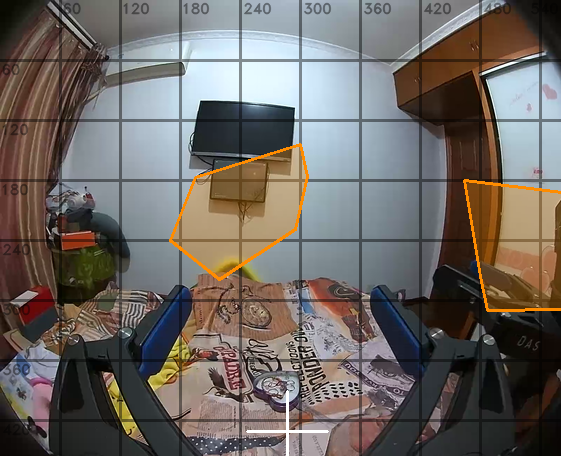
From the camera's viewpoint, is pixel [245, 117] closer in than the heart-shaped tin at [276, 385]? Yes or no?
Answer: No.
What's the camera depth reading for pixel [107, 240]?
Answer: 4 feet.
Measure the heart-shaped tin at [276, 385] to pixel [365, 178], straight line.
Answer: 6 feet.
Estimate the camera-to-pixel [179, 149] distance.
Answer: 5 feet.
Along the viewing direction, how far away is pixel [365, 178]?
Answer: 6 feet.
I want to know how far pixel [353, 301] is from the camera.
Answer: 3 feet.
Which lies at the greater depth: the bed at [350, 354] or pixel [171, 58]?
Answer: Pixel [171, 58].
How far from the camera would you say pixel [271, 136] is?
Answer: 5 feet.
